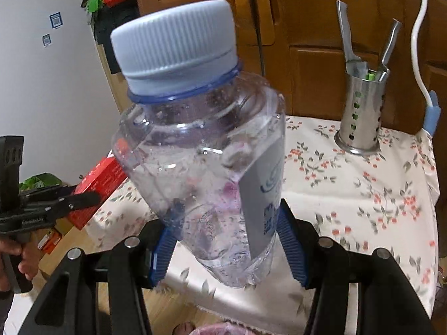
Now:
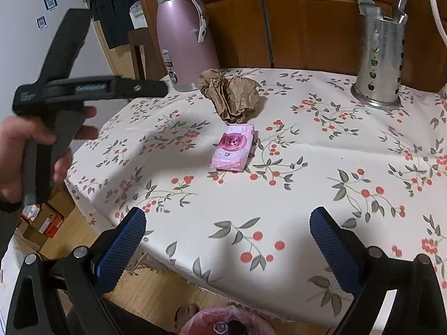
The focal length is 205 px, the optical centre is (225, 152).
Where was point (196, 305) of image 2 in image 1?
[192, 323]
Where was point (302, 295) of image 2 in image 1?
[282, 307]
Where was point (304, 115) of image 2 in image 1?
[291, 164]
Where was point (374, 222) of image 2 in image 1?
hidden
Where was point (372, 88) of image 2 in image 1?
[352, 138]
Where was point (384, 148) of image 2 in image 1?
[357, 192]
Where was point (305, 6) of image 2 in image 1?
[298, 59]
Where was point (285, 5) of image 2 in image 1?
[281, 57]
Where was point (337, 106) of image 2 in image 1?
[321, 155]
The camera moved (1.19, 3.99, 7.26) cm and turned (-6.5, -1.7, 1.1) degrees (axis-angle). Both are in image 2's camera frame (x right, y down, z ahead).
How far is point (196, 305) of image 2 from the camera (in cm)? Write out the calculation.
In image 1: (192, 323)
Lens distortion: too large to triangulate
Depth by eye ≈ 71.9 cm
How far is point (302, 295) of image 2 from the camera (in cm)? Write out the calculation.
In image 1: (282, 307)
Lens distortion: too large to triangulate
Depth by eye ≈ 14.3 cm
